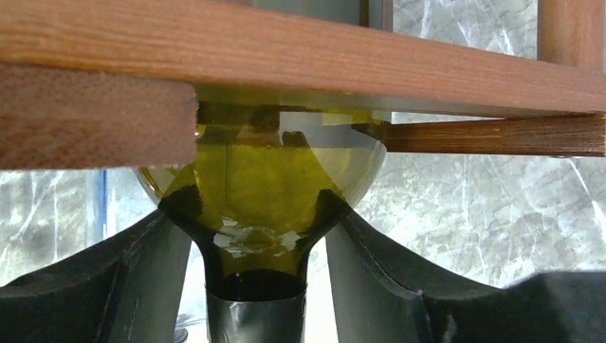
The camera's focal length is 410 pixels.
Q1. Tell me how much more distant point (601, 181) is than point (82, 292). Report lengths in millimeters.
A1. 180mm

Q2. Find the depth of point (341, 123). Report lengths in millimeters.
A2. 93mm

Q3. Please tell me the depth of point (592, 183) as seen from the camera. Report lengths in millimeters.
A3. 243mm

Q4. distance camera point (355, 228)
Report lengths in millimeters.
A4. 108mm

